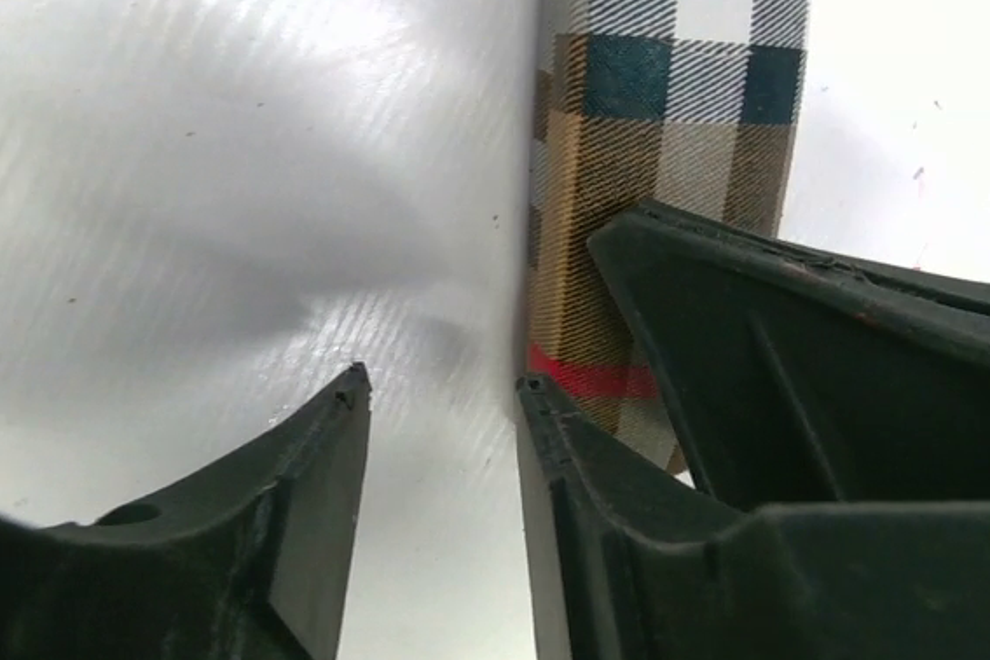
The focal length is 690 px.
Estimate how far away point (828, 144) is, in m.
0.23
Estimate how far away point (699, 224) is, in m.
0.14
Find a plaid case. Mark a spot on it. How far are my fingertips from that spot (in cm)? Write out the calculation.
Where the fingertips would meet: pixel (446, 386), depth ≈ 14.9 cm
Plaid case: pixel (671, 55), depth ≈ 14.4 cm
Forward = object depth - fingertip depth = 14.4 - 14.9 = -0.5 cm
Right of the fingertips ≈ 4.8 cm
Down from the fingertips ≈ -7.1 cm
Straight-line distance = √(forward² + right² + down²) = √((-0.5)² + 4.8² + (-7.1)²) = 8.6 cm
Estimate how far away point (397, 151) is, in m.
0.16
